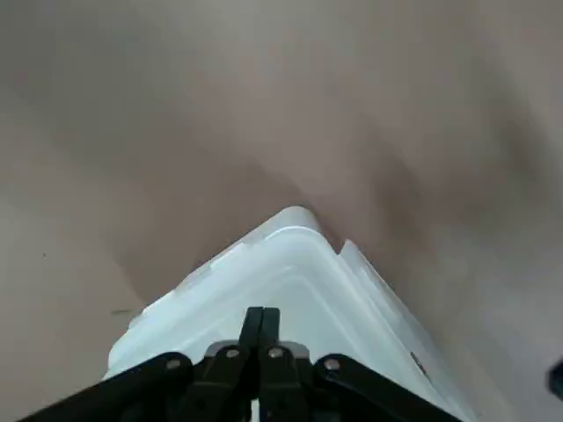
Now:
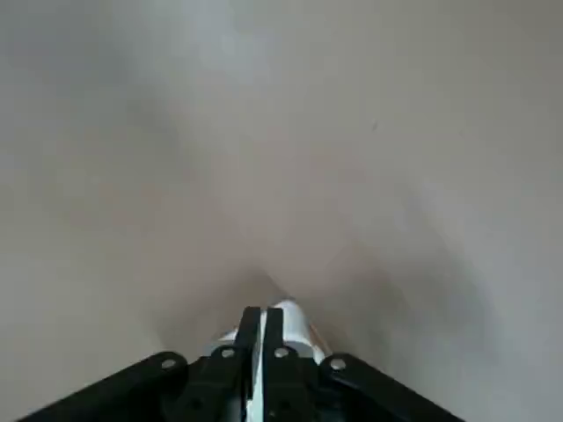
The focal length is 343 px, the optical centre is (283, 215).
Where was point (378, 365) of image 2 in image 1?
[422, 296]
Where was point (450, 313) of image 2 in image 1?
[533, 217]
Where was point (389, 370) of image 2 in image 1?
[437, 303]
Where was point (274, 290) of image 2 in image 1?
[269, 189]
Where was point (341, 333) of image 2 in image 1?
[368, 250]
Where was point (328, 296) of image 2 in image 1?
[348, 195]
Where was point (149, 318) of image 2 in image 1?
[97, 236]
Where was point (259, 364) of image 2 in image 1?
moved
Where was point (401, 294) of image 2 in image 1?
[458, 190]
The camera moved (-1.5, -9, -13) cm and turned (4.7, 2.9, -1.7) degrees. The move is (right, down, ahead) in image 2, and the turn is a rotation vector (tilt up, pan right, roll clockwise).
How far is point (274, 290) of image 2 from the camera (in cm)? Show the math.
In image 1: (269, 189)
Lens distortion: small
With the camera's turn undone = (269, 189) rotated by (-4.7, -2.9, 1.7) degrees = (252, 216)
Disparity in y = 216 - 290 = -74 px
Pixels from centre = 216 - 215 = 1 px
Depth = (focal length * move down - pixels from centre * move ahead) / disparity = (343 * (-9) - 1 * (-13)) / (-74) = (-3087 - (-13)) / (-74) = -3074 / (-74) = 41.5 cm
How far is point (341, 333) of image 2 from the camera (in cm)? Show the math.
In image 1: (368, 250)
Lens distortion: small
With the camera's turn undone = (368, 250) rotated by (-4.7, -2.9, 1.7) degrees = (349, 280)
Disparity in y = 280 - 333 = -53 px
Pixels from centre = 280 - 215 = 65 px
Depth = (focal length * move down - pixels from centre * move ahead) / disparity = (343 * (-9) - 65 * (-13)) / (-53) = (-3087 - (-845)) / (-53) = -2242 / (-53) = 42.3 cm
